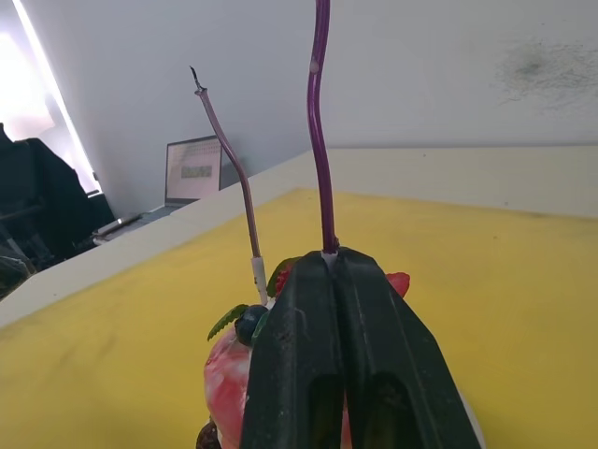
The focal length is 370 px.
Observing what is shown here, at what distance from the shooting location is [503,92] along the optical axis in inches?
21.75

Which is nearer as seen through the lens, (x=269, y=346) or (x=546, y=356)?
(x=269, y=346)

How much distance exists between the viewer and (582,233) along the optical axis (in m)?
0.274

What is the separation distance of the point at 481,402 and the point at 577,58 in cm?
51.4

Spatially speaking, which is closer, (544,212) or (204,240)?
(544,212)

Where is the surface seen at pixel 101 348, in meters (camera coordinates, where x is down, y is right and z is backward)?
(0.101, -0.158, -0.288)

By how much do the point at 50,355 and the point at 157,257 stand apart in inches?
6.68

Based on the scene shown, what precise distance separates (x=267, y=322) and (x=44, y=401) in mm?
261

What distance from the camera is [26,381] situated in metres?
0.270

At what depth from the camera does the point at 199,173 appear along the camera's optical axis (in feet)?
3.782

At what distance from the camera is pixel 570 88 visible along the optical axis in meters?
0.490

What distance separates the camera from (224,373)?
0.129 meters

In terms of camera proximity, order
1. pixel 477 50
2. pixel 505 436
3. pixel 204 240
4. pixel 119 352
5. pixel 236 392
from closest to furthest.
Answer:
pixel 236 392
pixel 505 436
pixel 119 352
pixel 204 240
pixel 477 50

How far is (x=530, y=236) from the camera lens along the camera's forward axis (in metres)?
0.289

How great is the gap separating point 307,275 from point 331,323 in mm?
14

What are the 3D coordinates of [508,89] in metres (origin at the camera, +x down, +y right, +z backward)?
(-0.200, 0.318, -0.545)

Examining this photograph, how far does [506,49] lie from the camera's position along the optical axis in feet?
1.734

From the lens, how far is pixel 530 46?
0.507m

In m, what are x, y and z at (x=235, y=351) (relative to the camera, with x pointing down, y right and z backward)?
(0.047, -0.023, -0.132)

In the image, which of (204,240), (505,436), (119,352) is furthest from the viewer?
(204,240)

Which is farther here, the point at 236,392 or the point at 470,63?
the point at 470,63

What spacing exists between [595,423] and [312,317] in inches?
6.32

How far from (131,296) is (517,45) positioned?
1.985ft
